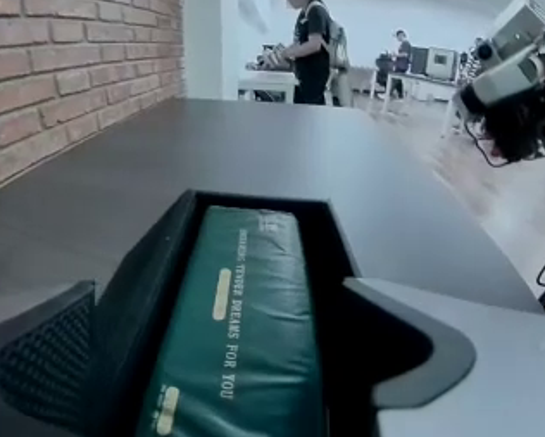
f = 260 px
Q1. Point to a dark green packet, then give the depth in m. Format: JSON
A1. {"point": [238, 332], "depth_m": 0.120}

